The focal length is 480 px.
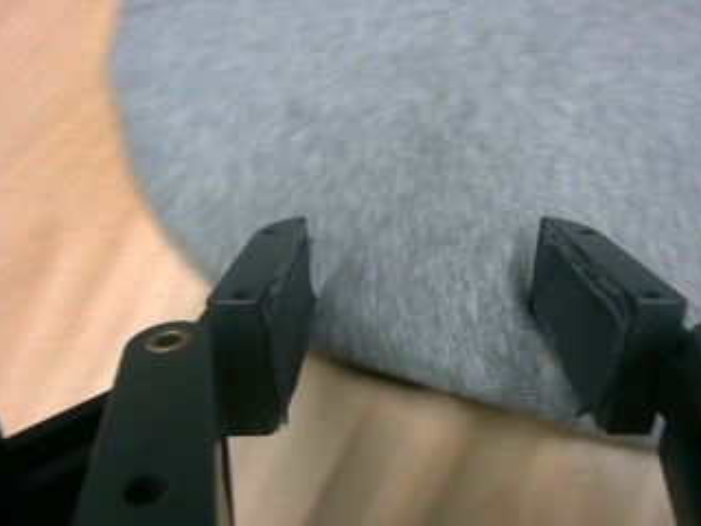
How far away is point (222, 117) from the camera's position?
5.30 inches

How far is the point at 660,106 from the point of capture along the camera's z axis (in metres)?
0.124

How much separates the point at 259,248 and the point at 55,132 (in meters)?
0.093

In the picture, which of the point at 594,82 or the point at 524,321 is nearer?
the point at 524,321

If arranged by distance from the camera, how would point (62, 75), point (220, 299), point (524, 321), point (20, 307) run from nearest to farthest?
point (220, 299), point (524, 321), point (20, 307), point (62, 75)

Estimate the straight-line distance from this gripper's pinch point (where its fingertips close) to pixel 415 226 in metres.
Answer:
0.011

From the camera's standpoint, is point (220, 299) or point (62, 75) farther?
point (62, 75)

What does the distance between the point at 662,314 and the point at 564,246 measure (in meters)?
0.025

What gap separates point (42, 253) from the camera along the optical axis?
0.417 feet

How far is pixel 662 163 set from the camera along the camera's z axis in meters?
0.115

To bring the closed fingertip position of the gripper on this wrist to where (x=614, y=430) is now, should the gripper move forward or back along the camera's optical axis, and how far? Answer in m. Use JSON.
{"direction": "back", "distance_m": 0.034}

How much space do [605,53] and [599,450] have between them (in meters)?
0.112

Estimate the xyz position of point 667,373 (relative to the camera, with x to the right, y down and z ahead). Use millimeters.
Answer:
(49, 17, 70)

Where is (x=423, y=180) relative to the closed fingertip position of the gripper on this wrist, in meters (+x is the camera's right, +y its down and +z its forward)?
(0.000, -0.022, 0.007)

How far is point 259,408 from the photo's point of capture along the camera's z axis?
77 mm

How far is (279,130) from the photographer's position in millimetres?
129

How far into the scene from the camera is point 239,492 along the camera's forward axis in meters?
0.101

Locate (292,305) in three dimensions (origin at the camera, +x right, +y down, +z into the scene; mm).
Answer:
(-10, 8, 86)

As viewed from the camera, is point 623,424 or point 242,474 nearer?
point 623,424

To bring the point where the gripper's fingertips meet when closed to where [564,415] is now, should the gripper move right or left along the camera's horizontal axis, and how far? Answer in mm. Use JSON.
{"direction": "right", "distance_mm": 23}

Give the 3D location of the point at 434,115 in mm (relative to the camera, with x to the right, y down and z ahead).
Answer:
(23, -40, 127)

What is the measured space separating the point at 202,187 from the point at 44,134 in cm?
5.8

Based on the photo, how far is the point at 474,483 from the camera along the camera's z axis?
97 mm

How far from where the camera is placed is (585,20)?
0.144m

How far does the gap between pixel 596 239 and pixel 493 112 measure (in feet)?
0.175

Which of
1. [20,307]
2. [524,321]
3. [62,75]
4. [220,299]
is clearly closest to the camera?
[220,299]
